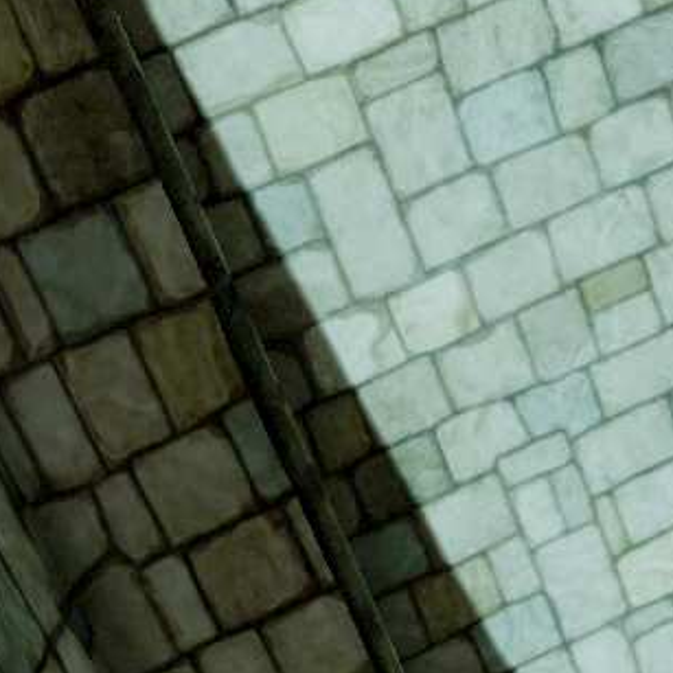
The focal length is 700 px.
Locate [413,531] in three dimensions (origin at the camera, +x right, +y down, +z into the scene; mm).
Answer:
(363, 960, 3349)

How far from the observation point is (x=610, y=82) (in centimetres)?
353

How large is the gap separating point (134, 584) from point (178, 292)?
1059mm

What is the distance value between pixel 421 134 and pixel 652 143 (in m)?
1.10

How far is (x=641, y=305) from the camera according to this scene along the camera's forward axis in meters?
3.58

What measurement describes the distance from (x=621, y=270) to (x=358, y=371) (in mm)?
1348

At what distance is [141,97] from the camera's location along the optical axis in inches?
93.5

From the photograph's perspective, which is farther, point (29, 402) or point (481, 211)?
point (481, 211)

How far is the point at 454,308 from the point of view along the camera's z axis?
3.39 m

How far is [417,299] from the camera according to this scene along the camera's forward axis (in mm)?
3352

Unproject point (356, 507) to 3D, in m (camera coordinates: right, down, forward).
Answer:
(0.09, 0.83, 3.29)

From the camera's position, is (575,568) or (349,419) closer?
(349,419)

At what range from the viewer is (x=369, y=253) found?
3.30m

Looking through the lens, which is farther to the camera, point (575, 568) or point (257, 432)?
point (575, 568)

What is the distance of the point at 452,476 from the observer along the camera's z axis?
3.39 metres

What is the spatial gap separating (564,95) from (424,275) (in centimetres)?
102

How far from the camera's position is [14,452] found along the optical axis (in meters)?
2.30

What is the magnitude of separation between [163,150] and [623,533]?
2842 millimetres

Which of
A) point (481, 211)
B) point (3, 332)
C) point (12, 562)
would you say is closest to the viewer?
point (12, 562)

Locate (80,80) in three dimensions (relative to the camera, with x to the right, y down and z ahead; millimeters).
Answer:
(-849, -821, 2358)

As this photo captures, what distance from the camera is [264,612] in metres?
2.49

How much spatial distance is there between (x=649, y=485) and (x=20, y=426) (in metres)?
2.98

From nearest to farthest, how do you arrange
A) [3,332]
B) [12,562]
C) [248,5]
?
[12,562], [3,332], [248,5]
